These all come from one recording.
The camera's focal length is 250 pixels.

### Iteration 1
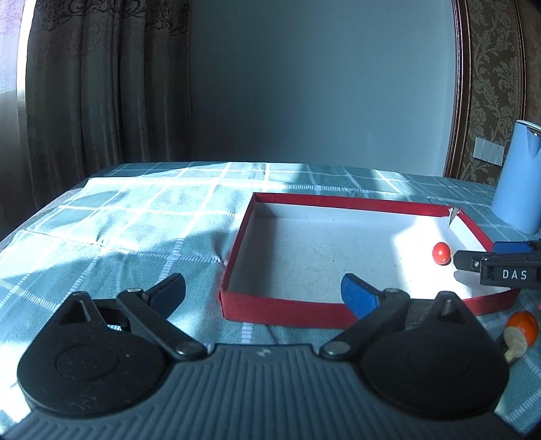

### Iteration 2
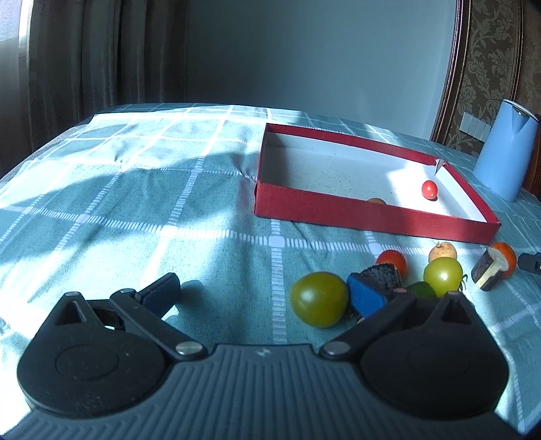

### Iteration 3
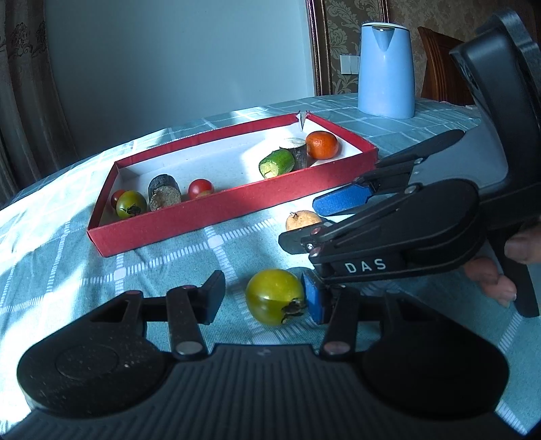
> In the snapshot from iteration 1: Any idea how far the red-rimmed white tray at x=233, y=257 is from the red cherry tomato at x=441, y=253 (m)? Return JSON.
{"result_m": 0.24}
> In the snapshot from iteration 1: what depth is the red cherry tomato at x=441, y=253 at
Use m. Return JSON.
{"result_m": 0.24}

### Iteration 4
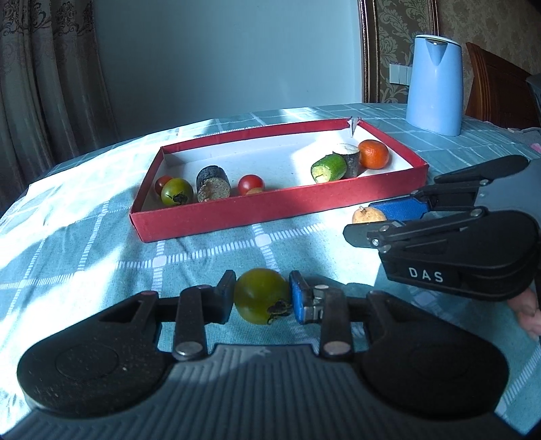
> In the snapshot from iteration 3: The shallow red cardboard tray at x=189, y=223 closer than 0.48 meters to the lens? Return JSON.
{"result": true}
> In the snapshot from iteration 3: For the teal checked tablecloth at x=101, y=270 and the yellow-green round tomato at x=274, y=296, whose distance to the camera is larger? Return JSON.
{"result": "teal checked tablecloth"}
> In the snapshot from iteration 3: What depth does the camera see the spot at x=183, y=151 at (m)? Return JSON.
{"result_m": 0.36}
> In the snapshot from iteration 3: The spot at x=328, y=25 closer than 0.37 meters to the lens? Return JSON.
{"result": false}
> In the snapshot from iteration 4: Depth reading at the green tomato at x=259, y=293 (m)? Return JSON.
{"result_m": 0.13}
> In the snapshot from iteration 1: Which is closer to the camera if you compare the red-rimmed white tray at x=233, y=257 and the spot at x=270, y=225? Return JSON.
{"result": "red-rimmed white tray at x=233, y=257"}
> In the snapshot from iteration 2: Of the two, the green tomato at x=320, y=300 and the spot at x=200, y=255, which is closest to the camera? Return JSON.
{"result": "green tomato at x=320, y=300"}
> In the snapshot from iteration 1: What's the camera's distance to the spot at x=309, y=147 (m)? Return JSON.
{"result_m": 1.09}
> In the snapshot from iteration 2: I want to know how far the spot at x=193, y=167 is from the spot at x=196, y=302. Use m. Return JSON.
{"result_m": 0.18}
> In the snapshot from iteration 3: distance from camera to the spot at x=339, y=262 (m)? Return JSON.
{"result_m": 0.12}
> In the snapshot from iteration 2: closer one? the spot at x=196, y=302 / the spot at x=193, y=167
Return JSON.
{"result": "spot at x=196, y=302"}
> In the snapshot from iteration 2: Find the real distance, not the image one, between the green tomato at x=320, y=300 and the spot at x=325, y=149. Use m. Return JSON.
{"result_m": 0.28}
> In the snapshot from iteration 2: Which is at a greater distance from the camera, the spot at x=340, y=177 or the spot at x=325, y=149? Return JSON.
{"result": "spot at x=325, y=149"}
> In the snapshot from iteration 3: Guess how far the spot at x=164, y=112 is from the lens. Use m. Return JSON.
{"result_m": 1.03}
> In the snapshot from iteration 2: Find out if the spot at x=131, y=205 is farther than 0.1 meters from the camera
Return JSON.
{"result": true}
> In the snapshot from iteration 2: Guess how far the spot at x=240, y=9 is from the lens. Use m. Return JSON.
{"result_m": 0.87}
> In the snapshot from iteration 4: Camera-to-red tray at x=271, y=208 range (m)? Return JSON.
{"result_m": 0.22}
